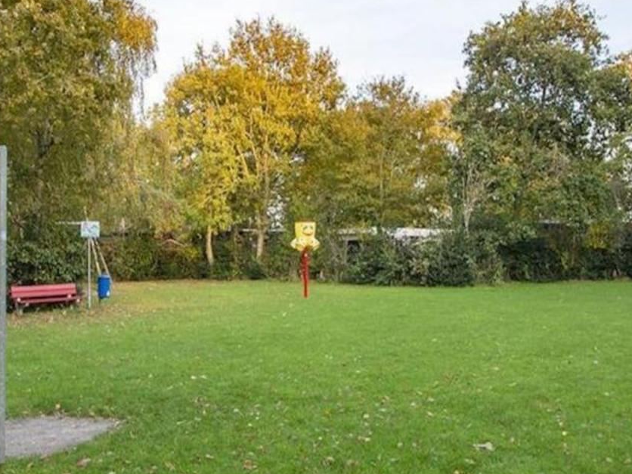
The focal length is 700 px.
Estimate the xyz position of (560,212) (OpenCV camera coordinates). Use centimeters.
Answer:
(839, -84, 2440)

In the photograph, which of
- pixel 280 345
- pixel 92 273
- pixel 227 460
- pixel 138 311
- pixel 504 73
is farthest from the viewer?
pixel 504 73

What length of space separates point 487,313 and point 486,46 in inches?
572

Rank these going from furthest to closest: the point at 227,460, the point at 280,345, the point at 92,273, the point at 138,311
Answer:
the point at 92,273 > the point at 138,311 > the point at 280,345 > the point at 227,460

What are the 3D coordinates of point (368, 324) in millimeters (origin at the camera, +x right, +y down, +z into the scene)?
(937, 1592, 12798)

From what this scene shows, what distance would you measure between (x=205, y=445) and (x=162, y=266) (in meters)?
23.7

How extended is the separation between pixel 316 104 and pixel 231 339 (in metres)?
20.1

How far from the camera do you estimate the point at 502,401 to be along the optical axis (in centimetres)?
678

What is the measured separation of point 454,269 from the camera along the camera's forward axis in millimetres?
23063

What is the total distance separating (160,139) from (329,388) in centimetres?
1484

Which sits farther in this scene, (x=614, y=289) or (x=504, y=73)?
(x=504, y=73)

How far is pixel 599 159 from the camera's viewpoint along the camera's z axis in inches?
995

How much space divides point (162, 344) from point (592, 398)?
6.23 meters

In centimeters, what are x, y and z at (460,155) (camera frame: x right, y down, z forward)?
(509, -290, 2502)

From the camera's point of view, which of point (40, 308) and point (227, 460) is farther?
point (40, 308)

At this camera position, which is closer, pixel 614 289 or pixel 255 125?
pixel 614 289

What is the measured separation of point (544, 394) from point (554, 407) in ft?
1.78

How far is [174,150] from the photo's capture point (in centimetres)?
2573

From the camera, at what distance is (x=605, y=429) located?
5.81 meters

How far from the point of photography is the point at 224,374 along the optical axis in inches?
324

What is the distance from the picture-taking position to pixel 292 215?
28094mm

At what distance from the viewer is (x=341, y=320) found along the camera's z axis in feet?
44.3

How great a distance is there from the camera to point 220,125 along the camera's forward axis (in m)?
27.7
